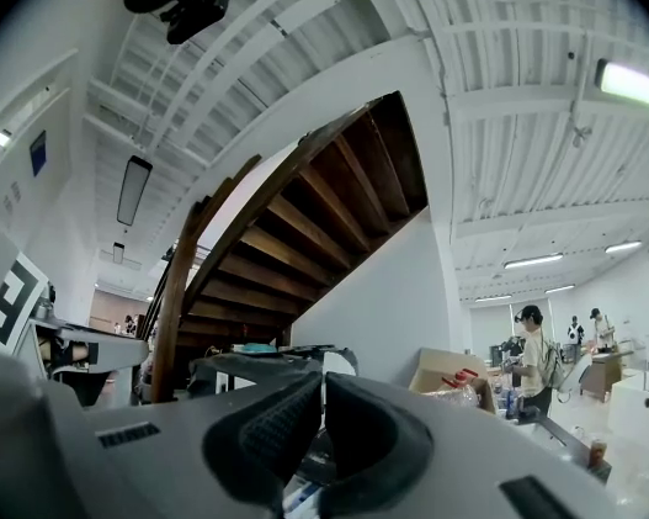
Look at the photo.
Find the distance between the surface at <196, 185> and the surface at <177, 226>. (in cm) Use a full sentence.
The direct distance between the surface at <196, 185> and the surface at <177, 226> works out to 94.6 centimeters.
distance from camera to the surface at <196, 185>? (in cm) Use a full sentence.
The range from the camera to the surface at <196, 185> is 148.2 centimeters.
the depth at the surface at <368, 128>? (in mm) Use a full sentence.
From where the picture was taken, the surface at <368, 128> is about 1042 millimeters away.
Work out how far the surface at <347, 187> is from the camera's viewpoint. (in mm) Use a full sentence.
The surface at <347, 187> is at a depth of 1332 millimeters.
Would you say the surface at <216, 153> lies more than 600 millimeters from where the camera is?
Yes
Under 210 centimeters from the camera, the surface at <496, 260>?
No
